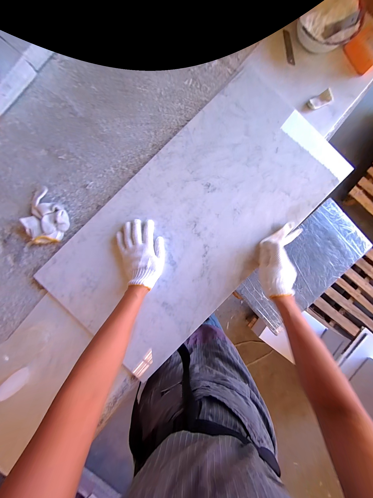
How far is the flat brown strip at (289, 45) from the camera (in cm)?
44.3
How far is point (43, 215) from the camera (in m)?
0.398
